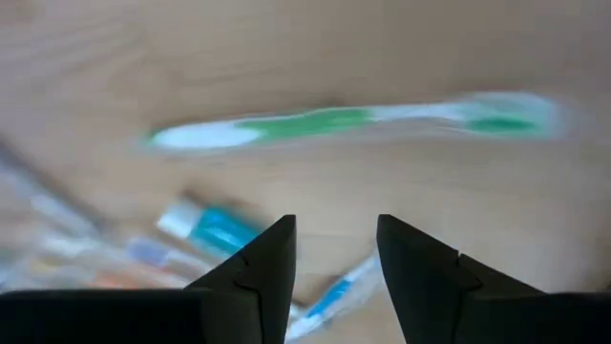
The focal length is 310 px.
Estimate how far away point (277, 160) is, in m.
0.168
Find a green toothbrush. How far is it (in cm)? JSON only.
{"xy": [516, 115], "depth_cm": 12.6}
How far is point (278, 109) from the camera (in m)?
0.147
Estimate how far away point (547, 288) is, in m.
0.204
